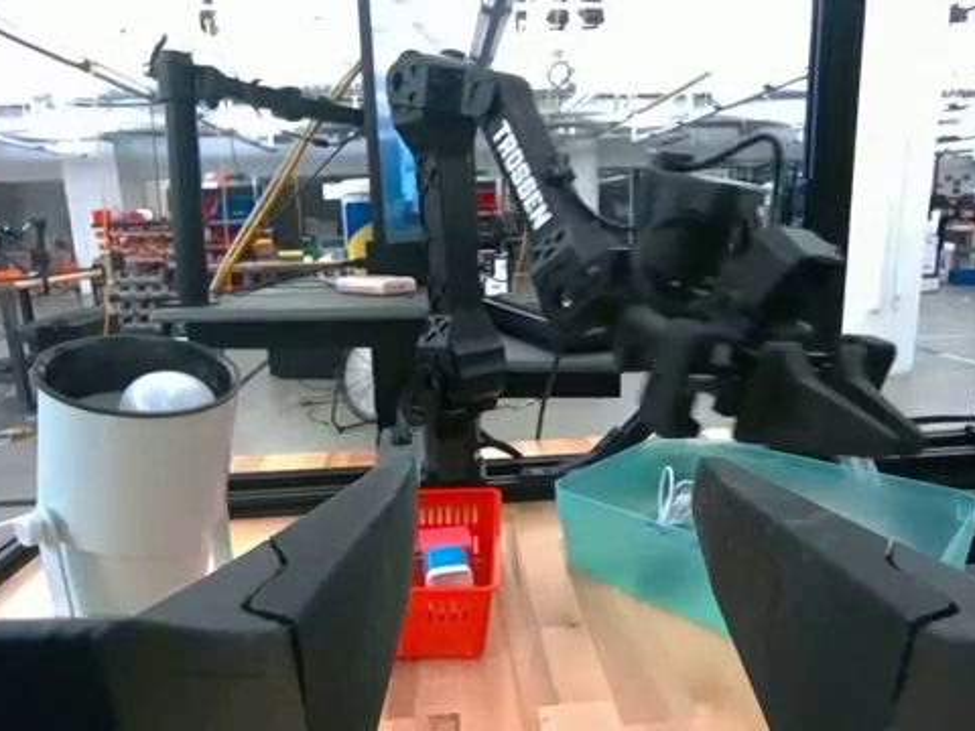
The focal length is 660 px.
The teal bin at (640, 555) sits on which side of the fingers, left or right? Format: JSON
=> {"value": "right"}
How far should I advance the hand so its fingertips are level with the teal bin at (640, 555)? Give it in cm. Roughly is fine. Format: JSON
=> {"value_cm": 29}
